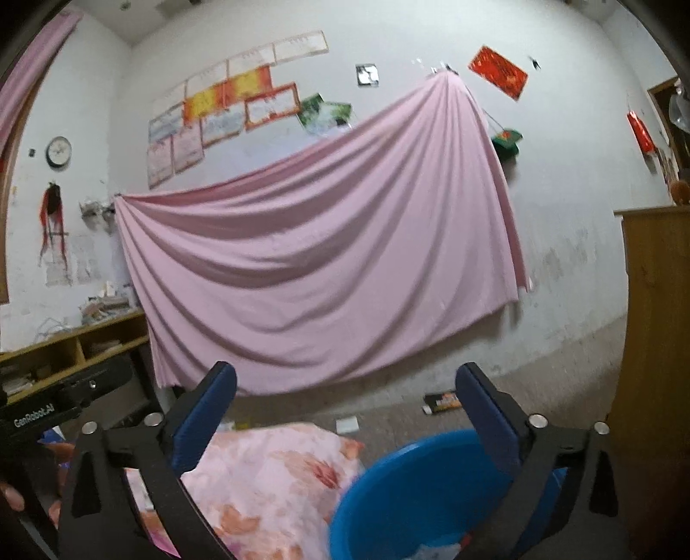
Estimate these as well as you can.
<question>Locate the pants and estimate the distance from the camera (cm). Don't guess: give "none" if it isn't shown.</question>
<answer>none</answer>
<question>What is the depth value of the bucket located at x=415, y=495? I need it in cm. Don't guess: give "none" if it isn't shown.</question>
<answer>27.2 centimetres.</answer>
